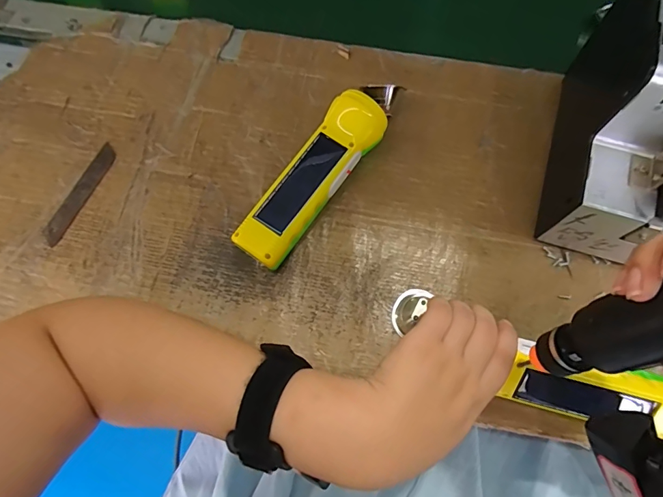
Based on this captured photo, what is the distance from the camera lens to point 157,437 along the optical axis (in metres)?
0.437

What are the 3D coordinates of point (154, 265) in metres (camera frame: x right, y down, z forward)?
(-0.151, 0.014, 0.362)

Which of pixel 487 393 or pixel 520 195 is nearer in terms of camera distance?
pixel 487 393

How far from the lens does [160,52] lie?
42.7 cm

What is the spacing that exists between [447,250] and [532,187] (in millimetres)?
101

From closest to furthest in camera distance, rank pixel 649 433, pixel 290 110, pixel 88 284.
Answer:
pixel 649 433
pixel 88 284
pixel 290 110

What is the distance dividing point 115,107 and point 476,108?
350 mm

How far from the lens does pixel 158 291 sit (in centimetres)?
35.4

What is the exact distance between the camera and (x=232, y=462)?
1.196 feet

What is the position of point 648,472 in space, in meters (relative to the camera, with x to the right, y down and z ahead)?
(0.173, 0.122, 0.220)

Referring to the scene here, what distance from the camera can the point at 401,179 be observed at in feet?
1.241

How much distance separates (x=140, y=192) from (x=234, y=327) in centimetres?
15.4

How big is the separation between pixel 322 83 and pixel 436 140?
0.127 meters

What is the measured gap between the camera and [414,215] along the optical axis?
1.208ft

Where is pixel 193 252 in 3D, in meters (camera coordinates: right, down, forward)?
(-0.119, 0.004, 0.363)

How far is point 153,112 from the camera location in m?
0.408

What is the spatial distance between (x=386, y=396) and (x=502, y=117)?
0.968 ft

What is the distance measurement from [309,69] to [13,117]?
0.287 metres

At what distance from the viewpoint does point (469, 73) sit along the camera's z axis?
1.357ft

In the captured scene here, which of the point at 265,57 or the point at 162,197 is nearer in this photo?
the point at 162,197

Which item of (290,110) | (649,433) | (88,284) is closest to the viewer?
(649,433)

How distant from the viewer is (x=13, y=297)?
0.356 metres
